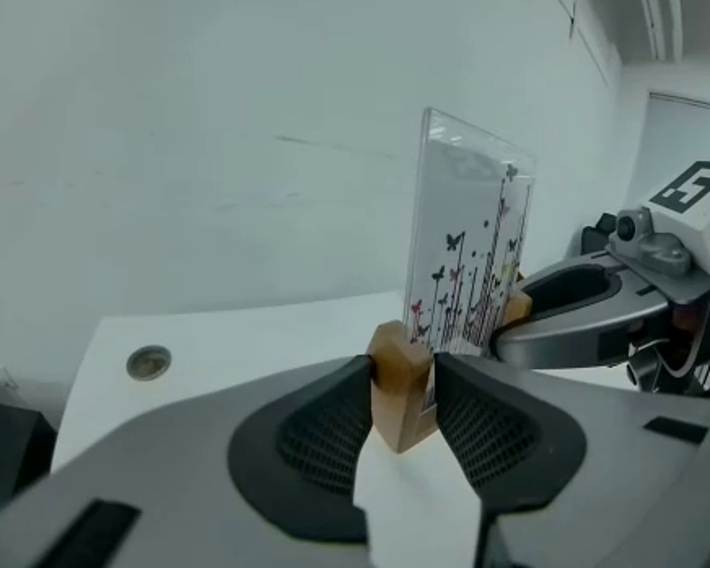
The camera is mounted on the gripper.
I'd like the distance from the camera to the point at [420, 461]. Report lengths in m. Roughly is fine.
0.27 m
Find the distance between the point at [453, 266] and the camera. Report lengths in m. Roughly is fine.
0.10 m
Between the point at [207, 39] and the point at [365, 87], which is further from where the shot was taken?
The point at [365, 87]
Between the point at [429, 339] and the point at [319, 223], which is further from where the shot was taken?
The point at [319, 223]
